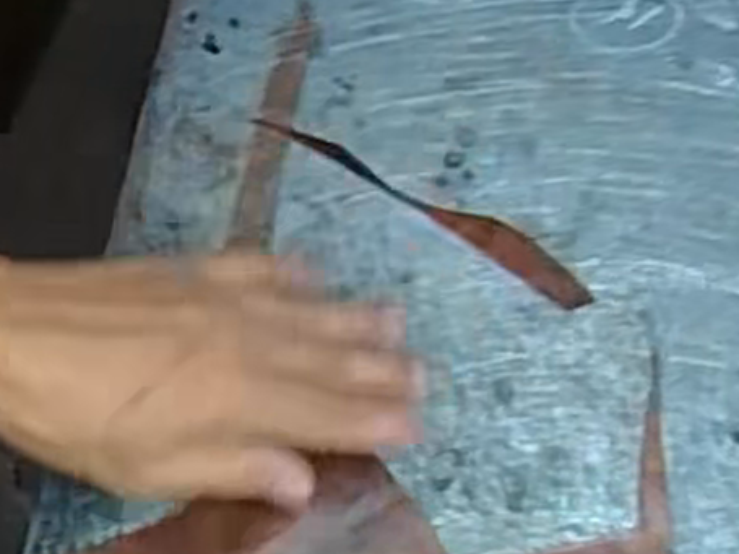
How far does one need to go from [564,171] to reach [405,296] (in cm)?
8.5

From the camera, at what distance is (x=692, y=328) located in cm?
49.7

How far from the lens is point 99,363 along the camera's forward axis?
38.7 cm

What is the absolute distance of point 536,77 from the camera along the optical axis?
534 mm

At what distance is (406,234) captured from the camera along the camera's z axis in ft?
1.643

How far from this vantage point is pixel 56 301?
1.303ft

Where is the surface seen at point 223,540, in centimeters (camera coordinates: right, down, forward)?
(-5.2, 9.5, 44.9)

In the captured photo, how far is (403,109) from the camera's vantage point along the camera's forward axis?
1.720 ft

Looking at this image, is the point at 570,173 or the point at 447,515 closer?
the point at 447,515

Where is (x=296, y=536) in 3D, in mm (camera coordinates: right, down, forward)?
(-26, 93, 451)

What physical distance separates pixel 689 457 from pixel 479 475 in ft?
0.253

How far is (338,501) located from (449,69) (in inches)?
7.40

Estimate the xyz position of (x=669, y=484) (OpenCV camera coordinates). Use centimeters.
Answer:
(10.9, 7.6, 47.2)

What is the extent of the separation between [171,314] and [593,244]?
0.185 meters

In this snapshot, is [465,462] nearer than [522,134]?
Yes

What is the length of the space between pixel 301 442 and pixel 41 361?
3.74 inches

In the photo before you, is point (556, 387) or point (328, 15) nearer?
point (556, 387)

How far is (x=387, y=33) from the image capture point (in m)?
0.537

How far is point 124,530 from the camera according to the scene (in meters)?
0.449

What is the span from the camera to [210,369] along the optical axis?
0.394 metres

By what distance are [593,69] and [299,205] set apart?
0.137m
